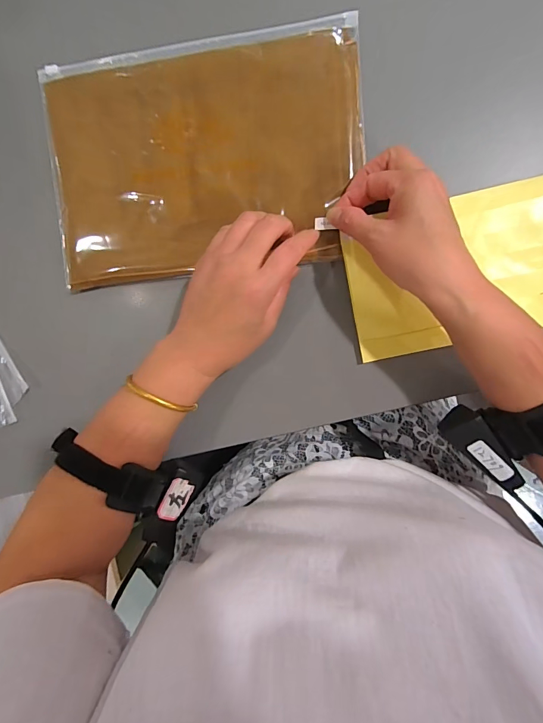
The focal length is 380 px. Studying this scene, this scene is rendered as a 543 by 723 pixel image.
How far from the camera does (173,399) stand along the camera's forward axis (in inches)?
12.15

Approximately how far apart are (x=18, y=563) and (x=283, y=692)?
0.21 meters

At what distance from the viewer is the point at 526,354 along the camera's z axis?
10.11 inches

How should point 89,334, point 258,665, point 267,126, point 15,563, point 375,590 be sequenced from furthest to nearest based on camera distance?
1. point 89,334
2. point 267,126
3. point 15,563
4. point 375,590
5. point 258,665

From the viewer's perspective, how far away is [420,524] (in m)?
0.22

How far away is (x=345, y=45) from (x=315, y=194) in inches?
4.79

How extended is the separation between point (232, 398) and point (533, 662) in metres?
0.28

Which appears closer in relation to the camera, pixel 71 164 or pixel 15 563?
pixel 15 563

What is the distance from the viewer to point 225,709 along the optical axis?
0.547 ft

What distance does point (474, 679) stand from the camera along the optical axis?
0.16 m

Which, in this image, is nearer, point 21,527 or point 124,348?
point 21,527

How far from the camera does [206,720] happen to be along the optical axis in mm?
164

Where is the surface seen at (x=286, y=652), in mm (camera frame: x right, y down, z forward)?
(7, 144, 186)

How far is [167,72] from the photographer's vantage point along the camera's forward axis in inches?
13.12

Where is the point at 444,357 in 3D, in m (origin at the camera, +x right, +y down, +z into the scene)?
(0.155, -0.003, 0.338)

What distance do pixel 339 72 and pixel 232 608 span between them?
0.41 metres

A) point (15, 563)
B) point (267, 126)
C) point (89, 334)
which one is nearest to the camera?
point (15, 563)

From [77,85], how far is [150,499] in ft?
1.26

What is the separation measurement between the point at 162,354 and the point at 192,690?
216mm

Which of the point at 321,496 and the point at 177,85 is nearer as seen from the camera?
the point at 321,496

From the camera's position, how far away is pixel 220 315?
0.976ft

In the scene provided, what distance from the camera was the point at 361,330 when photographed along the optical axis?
347mm

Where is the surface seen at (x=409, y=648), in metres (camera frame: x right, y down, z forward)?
(0.065, 0.137, 0.179)
